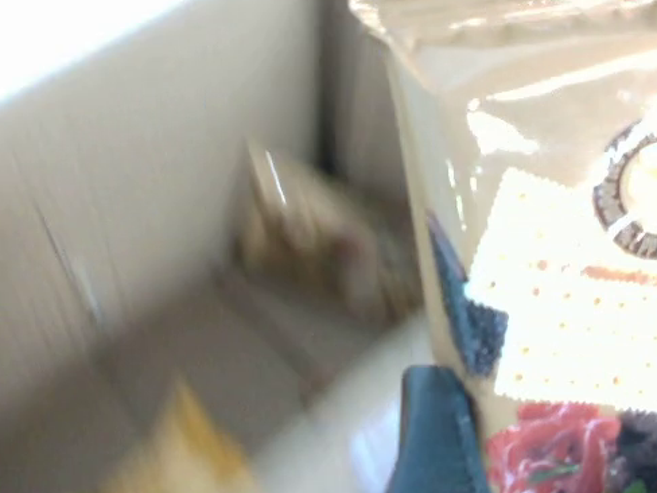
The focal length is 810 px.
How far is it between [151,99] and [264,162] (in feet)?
0.337

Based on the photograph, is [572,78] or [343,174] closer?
[572,78]

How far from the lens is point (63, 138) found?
34.5 cm

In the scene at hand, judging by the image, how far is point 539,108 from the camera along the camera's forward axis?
0.361 ft

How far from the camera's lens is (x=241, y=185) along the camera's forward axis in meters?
0.458

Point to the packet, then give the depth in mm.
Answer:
(584, 232), 113 mm

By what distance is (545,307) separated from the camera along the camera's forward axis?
113mm

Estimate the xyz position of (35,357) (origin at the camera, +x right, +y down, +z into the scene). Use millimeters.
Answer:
(-150, 57, 417)

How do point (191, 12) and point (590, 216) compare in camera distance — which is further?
point (191, 12)

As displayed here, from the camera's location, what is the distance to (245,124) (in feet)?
1.399

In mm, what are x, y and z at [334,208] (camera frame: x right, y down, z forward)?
(4, -23, 476)

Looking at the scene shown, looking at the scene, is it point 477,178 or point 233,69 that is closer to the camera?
point 477,178

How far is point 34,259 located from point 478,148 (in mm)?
307

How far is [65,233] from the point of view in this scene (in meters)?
0.378

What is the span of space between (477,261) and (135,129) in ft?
0.944

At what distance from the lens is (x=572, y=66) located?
0.110 meters

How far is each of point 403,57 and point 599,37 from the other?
0.027m

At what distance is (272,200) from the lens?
1.557ft
